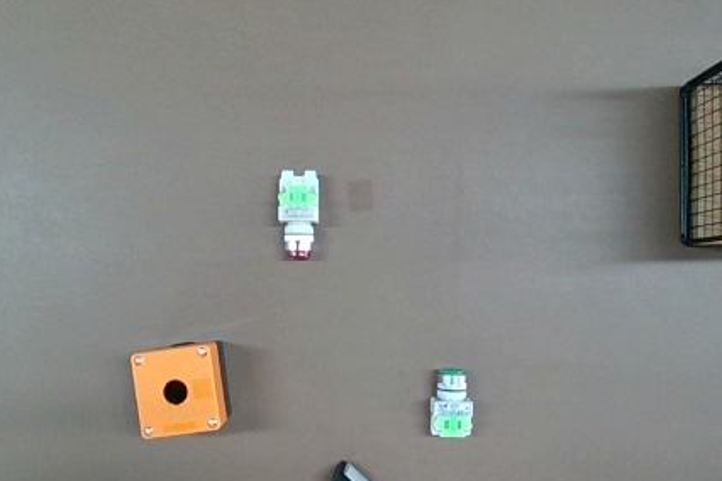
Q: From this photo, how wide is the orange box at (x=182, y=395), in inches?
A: 3.1 inches
